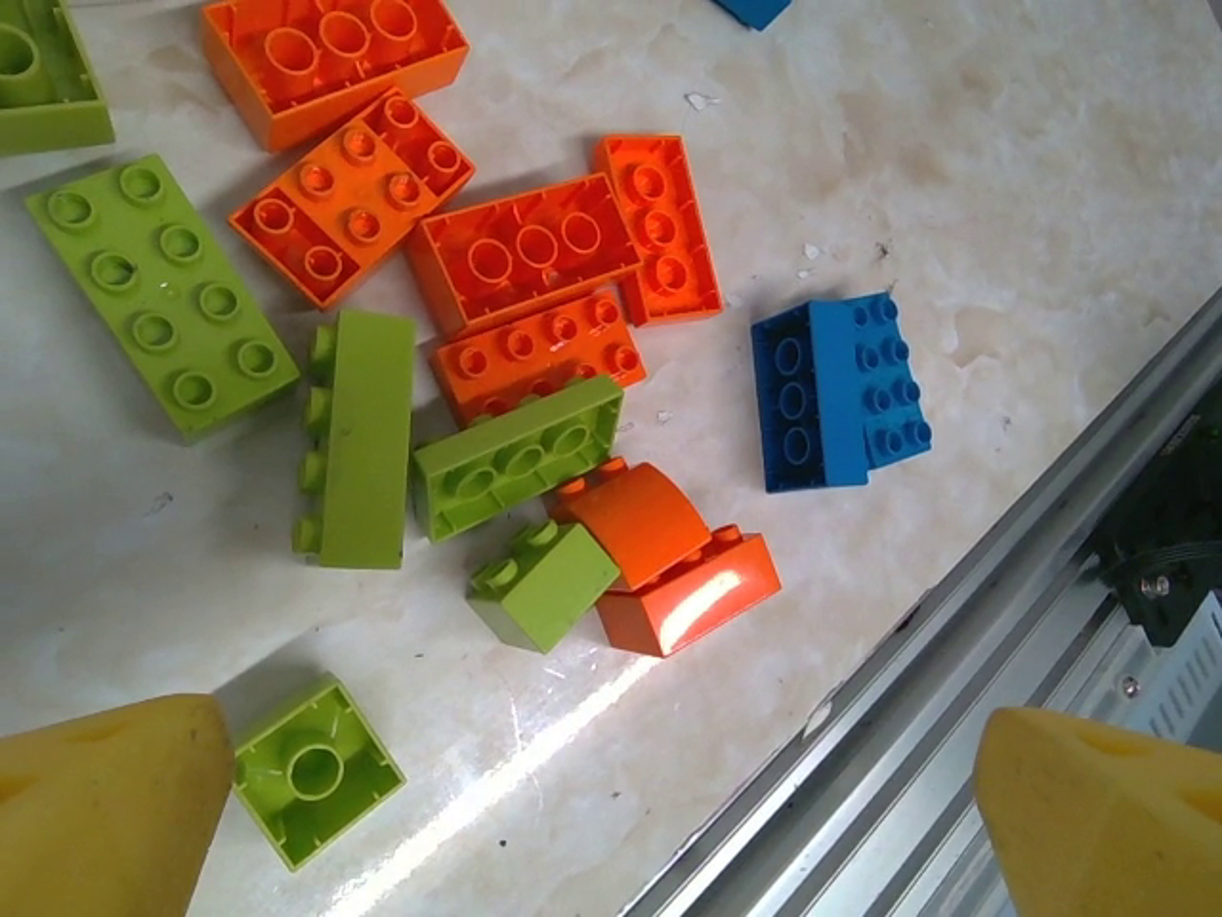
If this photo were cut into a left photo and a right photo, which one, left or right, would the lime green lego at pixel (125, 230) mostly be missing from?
right
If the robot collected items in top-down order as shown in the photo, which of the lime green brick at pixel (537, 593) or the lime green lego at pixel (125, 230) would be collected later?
the lime green brick
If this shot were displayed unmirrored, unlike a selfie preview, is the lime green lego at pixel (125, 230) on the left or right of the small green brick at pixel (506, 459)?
left
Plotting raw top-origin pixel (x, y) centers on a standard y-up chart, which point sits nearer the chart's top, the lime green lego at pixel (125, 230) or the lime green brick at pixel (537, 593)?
the lime green brick
